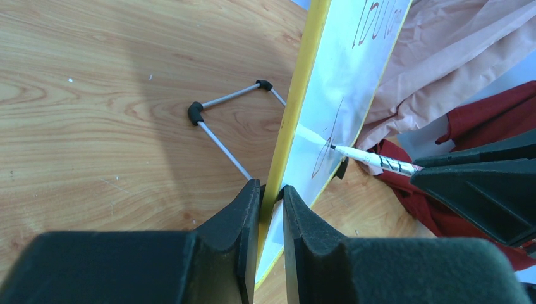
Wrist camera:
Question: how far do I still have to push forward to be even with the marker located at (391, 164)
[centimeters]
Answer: 5.3 centimeters.

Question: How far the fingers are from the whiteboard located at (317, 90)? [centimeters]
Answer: 5.8 centimeters.

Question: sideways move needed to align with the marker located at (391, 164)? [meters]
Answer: 0.094 meters right.

